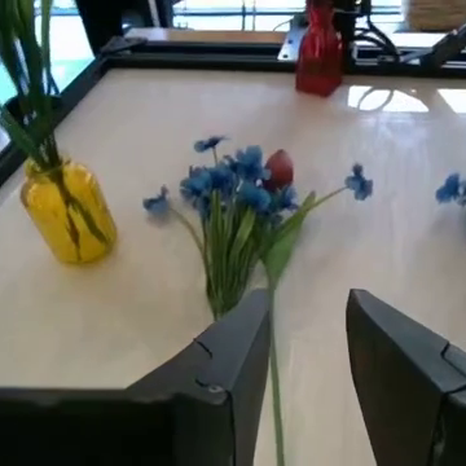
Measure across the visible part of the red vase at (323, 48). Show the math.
Real size ~ 5.6 cm
Opposite edges: (299, 48), (341, 48)
Apparent size = 341 - 299 = 42 px
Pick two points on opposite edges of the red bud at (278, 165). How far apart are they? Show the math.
Real size ~ 3.8 cm
Opposite edges: (278, 150), (278, 188)
Apparent size = 188 - 150 = 38 px
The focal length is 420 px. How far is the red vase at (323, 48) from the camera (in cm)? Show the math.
Distance from the camera = focal length * real size / apparent size = 420 * 5.6 / 42 = 56.0 cm
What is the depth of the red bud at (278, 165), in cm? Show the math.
Distance from the camera = focal length * real size / apparent size = 420 * 3.8 / 38 = 42.0 cm
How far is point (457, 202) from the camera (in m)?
0.423
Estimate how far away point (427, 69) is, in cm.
60.6
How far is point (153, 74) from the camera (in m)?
0.653
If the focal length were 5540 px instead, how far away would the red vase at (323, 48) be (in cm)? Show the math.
Distance from the camera = focal length * real size / apparent size = 5540 * 5.6 / 42 = 738.7 cm
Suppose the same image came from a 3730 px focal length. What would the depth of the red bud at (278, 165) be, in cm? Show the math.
Distance from the camera = focal length * real size / apparent size = 3730 * 3.8 / 38 = 373.0 cm
